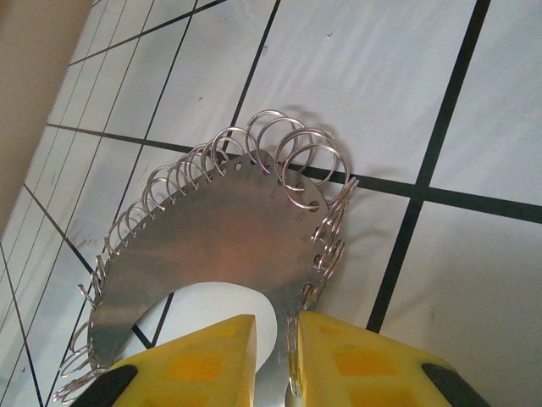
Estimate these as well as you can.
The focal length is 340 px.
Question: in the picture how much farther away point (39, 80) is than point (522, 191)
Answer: 18.5 inches

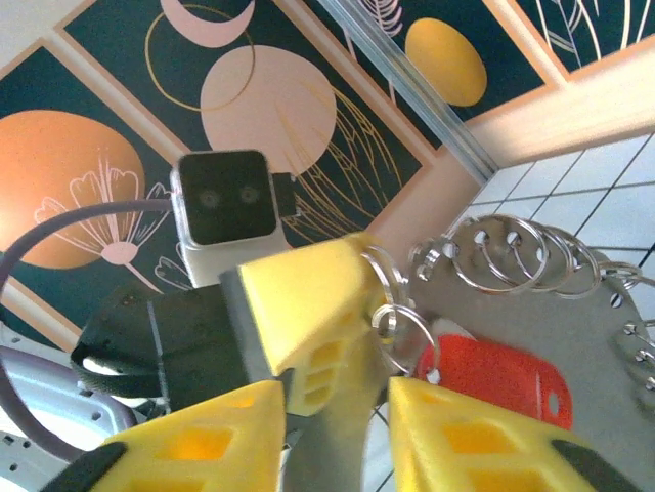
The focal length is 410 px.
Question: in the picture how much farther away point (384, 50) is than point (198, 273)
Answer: 23.5 inches

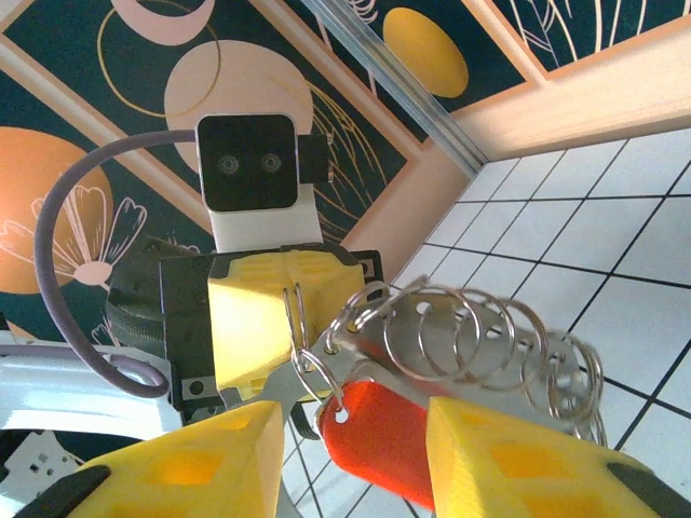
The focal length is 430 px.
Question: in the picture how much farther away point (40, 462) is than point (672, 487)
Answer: 4.3 inches

